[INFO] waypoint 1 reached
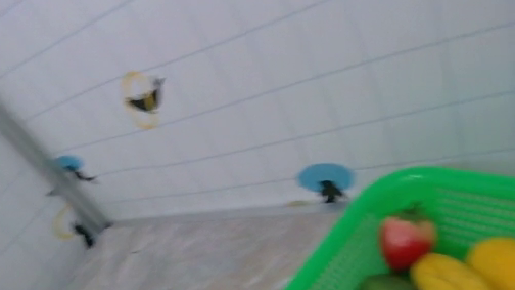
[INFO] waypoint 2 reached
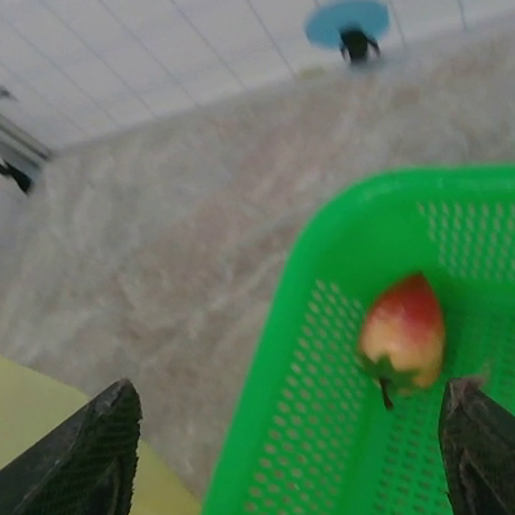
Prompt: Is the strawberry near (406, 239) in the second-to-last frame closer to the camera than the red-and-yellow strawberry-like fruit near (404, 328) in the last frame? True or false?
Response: False.

